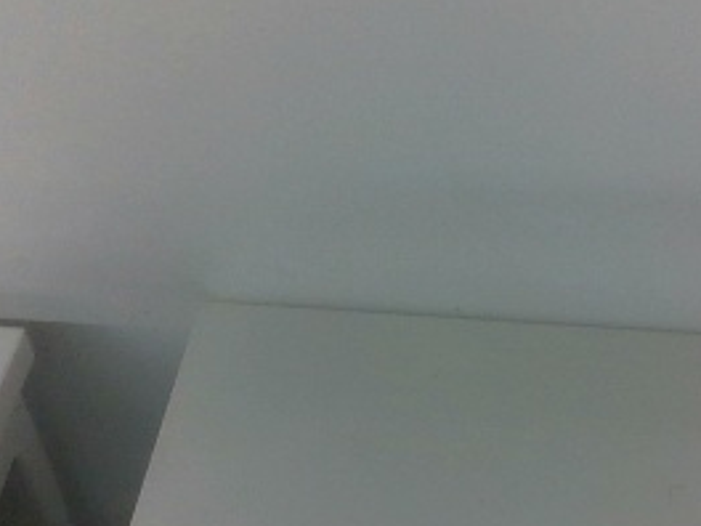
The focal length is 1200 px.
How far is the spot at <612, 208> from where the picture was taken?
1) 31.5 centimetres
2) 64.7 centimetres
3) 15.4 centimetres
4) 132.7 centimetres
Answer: 2) 64.7 centimetres
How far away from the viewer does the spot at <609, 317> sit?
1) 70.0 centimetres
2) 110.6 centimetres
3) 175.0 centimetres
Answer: 1) 70.0 centimetres
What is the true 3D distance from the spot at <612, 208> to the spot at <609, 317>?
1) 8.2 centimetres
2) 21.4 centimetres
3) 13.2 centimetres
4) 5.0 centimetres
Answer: 1) 8.2 centimetres
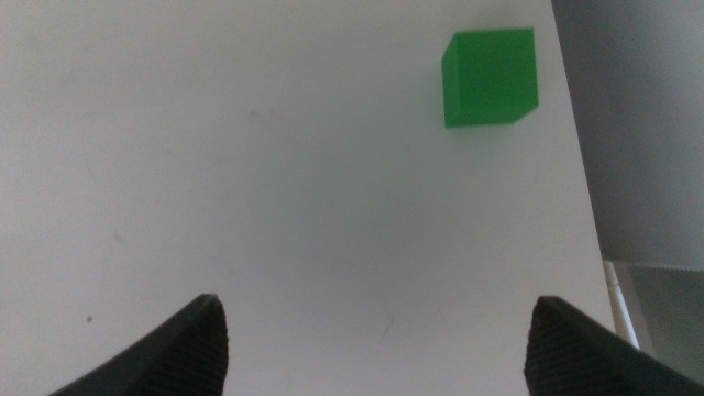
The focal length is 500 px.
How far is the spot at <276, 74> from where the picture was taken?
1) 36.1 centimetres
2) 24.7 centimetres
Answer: 1) 36.1 centimetres
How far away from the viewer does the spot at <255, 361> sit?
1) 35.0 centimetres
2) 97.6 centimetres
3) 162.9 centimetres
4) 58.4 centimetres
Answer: 1) 35.0 centimetres
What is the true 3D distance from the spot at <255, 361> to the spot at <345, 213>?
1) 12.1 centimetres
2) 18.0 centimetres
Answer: 1) 12.1 centimetres
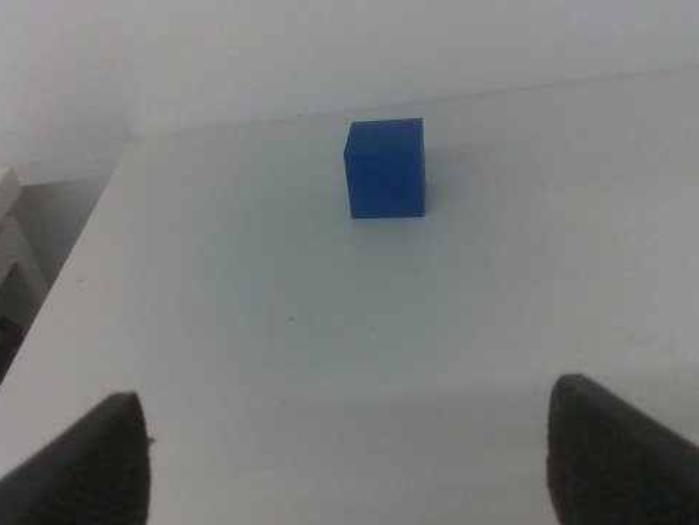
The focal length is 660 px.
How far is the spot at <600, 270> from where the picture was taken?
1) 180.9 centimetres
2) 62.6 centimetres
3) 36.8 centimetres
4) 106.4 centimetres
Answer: 3) 36.8 centimetres
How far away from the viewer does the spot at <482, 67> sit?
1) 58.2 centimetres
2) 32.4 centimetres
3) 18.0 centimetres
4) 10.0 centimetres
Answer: 1) 58.2 centimetres
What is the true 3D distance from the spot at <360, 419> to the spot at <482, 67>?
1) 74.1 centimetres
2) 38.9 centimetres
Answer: 2) 38.9 centimetres
